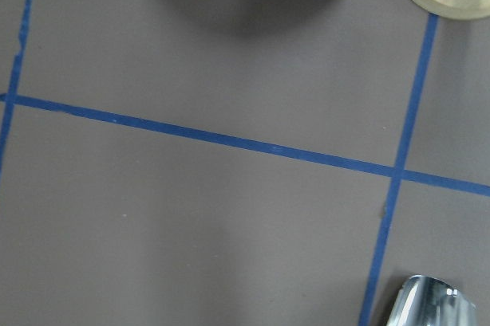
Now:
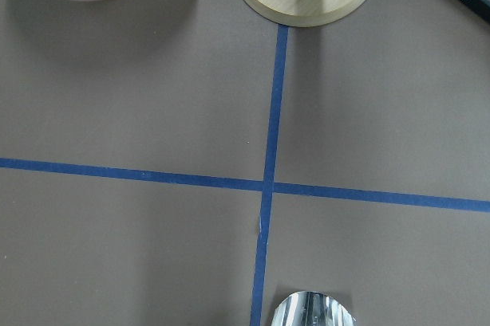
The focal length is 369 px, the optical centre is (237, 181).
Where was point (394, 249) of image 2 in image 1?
out of view
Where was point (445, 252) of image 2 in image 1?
out of view
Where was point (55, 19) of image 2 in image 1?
out of view
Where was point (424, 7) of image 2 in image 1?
out of view
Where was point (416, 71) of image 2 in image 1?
out of view
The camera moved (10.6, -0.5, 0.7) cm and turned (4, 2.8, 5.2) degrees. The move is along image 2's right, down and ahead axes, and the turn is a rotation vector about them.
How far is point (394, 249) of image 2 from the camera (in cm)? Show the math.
Same point in image 1: out of view, so can't triangulate
Depth by eye ~ 34.4 cm
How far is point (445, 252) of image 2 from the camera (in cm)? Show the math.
Same point in image 1: out of view, so can't triangulate
Depth by eye ~ 34.0 cm
